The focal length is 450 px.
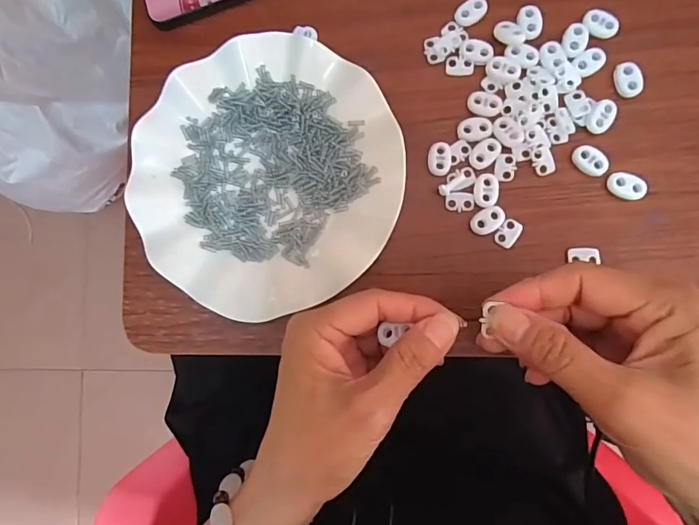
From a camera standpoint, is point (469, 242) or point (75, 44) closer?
point (469, 242)

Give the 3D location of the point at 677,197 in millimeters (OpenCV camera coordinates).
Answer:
(210, -42, 305)

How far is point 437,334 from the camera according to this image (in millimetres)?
226

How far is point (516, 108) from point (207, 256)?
9.13 inches

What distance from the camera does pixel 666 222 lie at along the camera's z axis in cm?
30.4

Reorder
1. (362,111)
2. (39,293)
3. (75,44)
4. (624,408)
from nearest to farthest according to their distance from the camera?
1. (624,408)
2. (362,111)
3. (75,44)
4. (39,293)

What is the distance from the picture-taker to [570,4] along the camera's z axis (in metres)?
0.309

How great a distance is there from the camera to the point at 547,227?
1.004 feet

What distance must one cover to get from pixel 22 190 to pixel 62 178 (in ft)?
0.259

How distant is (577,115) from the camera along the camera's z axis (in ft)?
1.001

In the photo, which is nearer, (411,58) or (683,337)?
(683,337)

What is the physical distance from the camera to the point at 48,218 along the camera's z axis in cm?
158.0

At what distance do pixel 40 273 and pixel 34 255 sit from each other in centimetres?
7.5

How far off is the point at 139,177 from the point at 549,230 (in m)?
0.280

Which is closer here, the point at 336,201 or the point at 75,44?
the point at 336,201

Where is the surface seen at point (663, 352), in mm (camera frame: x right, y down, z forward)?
(129, 37, 198)

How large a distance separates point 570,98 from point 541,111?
0.022 metres

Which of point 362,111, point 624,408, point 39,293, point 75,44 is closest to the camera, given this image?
point 624,408

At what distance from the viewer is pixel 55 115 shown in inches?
22.06

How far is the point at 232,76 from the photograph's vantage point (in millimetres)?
312

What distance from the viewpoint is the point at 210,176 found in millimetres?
319

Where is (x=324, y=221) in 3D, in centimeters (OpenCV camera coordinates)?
(-1.7, -2.8, 31.1)

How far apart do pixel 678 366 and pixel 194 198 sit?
11.18 inches
